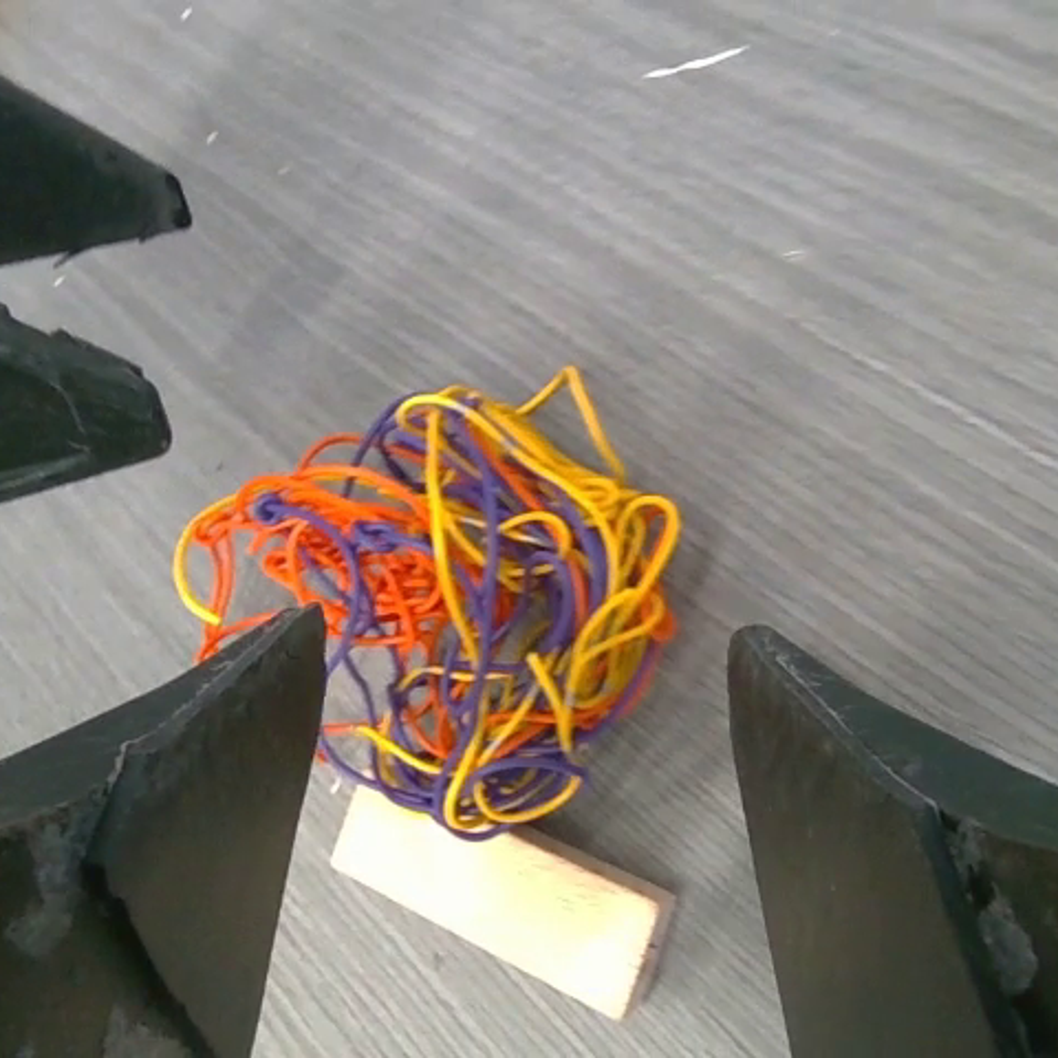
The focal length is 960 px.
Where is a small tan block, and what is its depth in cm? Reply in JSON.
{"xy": [558, 913], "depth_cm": 19.5}
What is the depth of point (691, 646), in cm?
21.0
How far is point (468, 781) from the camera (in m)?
0.19
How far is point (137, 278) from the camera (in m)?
0.31
